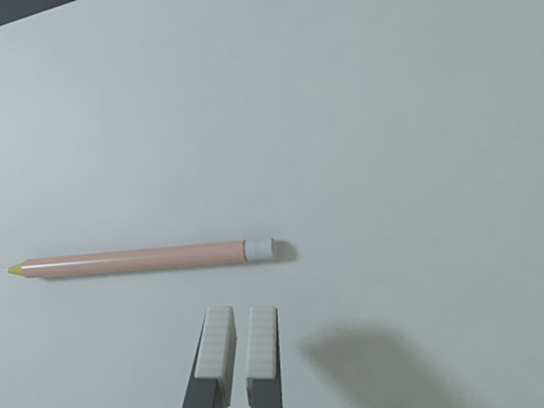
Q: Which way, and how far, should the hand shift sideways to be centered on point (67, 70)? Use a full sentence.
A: In the left-right direction, point (67, 70) is displaced from the claw by 3.2 inches to the left.
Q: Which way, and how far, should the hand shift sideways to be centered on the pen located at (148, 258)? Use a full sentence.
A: In the left-right direction, the pen located at (148, 258) is displaced from the claw by 1.6 inches to the left.
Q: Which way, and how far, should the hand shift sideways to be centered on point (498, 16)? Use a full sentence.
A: In the left-right direction, point (498, 16) is displaced from the claw by 3.6 inches to the right.
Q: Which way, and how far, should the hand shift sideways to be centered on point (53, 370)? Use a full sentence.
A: In the left-right direction, point (53, 370) is displaced from the claw by 3.3 inches to the left.
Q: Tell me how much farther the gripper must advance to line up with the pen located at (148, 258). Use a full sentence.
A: To be level with the pen located at (148, 258), the gripper must still advance 1.2 inches.
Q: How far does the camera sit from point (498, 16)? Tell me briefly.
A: The camera is separated from point (498, 16) by 5.6 inches.
